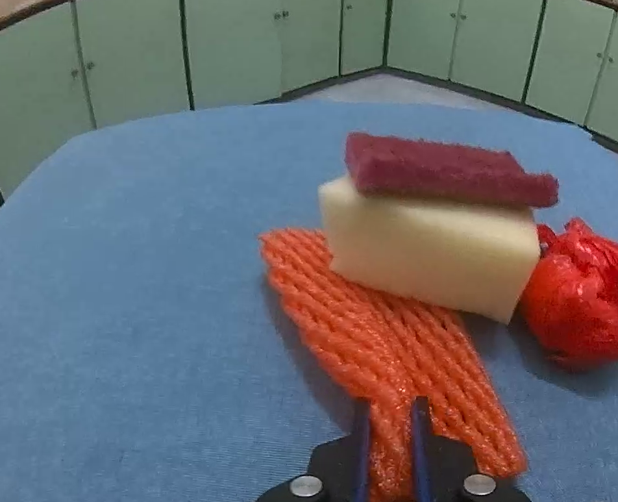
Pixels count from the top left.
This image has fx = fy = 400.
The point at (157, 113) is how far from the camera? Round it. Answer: About 146 centimetres.
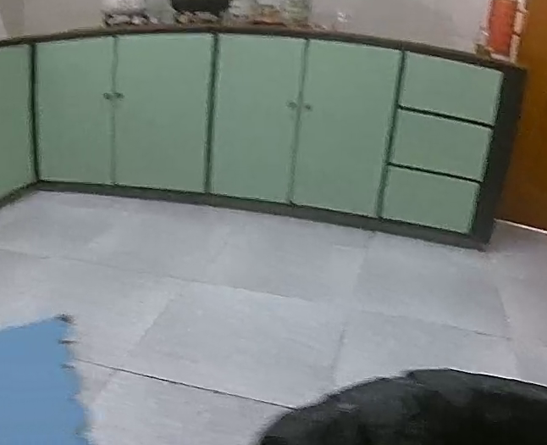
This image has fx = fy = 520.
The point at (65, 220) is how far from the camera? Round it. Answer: About 202 centimetres.
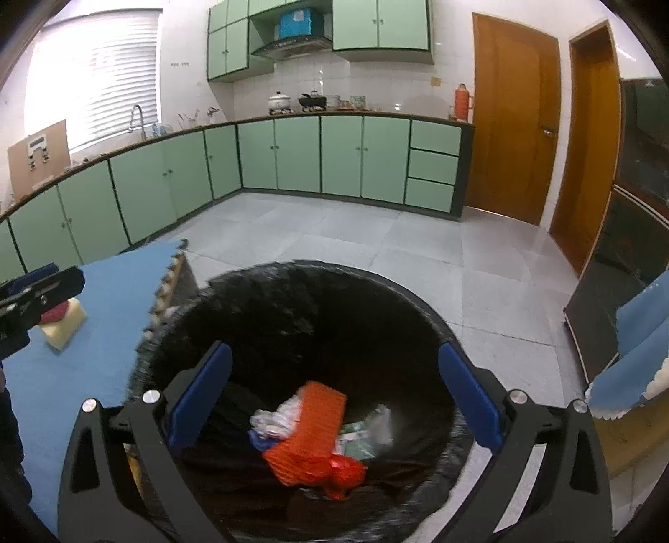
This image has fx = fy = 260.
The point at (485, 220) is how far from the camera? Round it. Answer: About 186 centimetres.
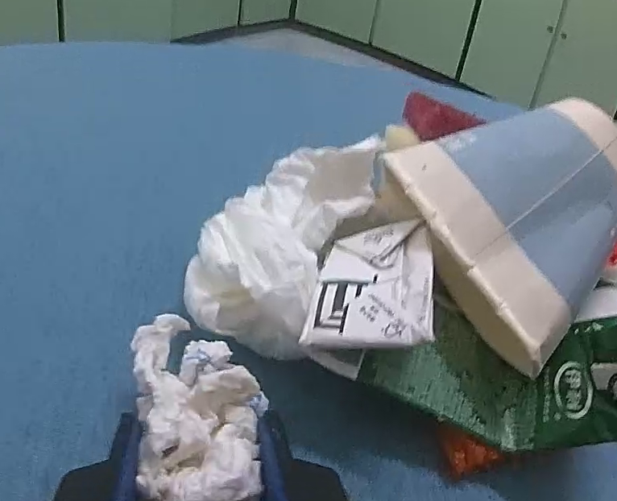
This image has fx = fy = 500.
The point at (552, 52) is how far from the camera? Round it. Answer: About 177 centimetres.
